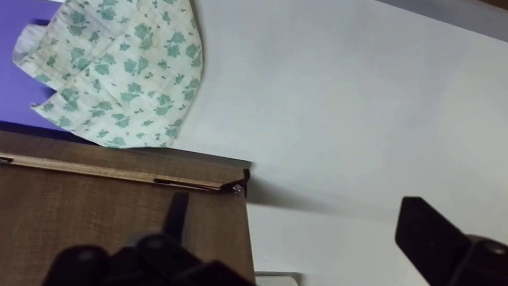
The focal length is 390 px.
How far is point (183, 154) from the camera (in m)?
0.51
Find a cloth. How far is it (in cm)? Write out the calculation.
Position in the image: (115, 54)
Opposite edges: (13, 59), (202, 59)
Size in the image = 202 - 13 = 189 px
True size ≈ 19.3 cm
Distance = focal length × true size / size in the image = 390 × 19.3 / 189 = 39.8 cm
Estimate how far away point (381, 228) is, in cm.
64.2
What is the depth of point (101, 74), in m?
0.42
